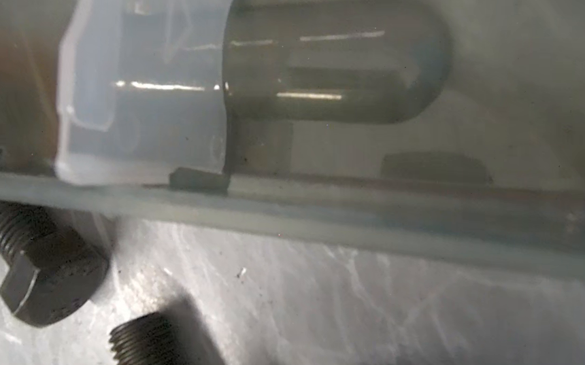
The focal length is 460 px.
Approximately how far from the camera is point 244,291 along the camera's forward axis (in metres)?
0.113

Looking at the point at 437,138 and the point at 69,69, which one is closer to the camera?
the point at 69,69

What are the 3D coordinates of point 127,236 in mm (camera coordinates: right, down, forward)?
(-46, 14, 122)

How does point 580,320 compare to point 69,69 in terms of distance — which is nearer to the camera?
point 69,69

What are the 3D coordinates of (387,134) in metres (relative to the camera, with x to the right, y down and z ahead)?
(0.020, -0.010, 0.103)

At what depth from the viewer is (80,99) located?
0.196 feet

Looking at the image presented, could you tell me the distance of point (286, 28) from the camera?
108mm

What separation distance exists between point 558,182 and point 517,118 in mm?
14

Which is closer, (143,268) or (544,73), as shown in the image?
(544,73)

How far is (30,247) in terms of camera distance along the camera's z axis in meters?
0.104

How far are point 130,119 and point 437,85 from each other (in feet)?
0.208

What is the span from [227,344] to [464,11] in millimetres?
89

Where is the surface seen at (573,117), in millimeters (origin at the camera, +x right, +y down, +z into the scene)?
(52, -11, 95)

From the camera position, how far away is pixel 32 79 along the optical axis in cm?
13.0

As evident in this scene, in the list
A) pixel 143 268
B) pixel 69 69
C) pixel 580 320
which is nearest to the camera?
pixel 69 69

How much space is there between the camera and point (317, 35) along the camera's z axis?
0.349ft

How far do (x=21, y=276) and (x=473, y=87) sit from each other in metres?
0.109

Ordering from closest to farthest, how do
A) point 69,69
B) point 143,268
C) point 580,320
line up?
point 69,69 → point 580,320 → point 143,268

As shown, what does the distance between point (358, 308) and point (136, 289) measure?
60 millimetres

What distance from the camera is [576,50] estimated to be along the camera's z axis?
0.095 m

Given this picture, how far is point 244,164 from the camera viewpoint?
11.2 cm

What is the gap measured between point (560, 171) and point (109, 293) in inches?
4.37

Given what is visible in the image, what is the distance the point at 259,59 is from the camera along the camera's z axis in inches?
4.28
